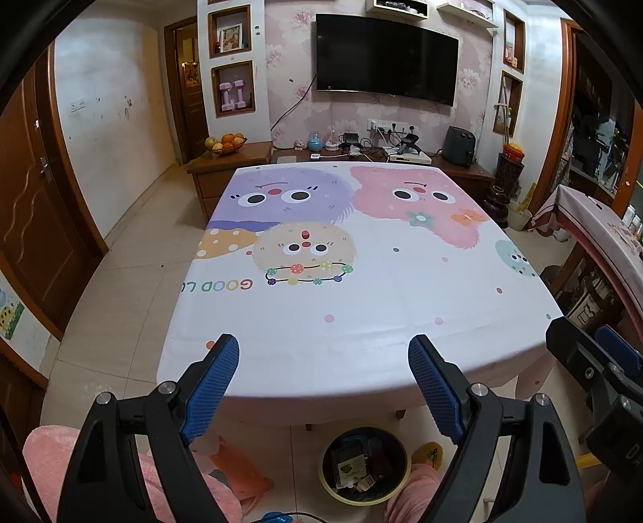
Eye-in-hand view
The picture puts point x=348, y=85 at a depth of 1341 millimetres.
The distance of point x=218, y=97 from the cartoon-print white worktop @ x=362, y=306 is about 1725 millimetres.
For the cartoon-print white worktop @ x=362, y=306 versus point x=150, y=154, the deeper object is point x=150, y=154.
The distance from the camera to point x=218, y=97 is 1270 millimetres.
In this image, the depth of point x=288, y=304 is roughly 322 millimetres.
The distance of point x=288, y=304 from point x=150, y=154 is about 2844 millimetres.
The direct distance between point x=264, y=295 and point x=379, y=310 works out to 156 millimetres.
The camera is separated from point x=264, y=295 by 332 millimetres.
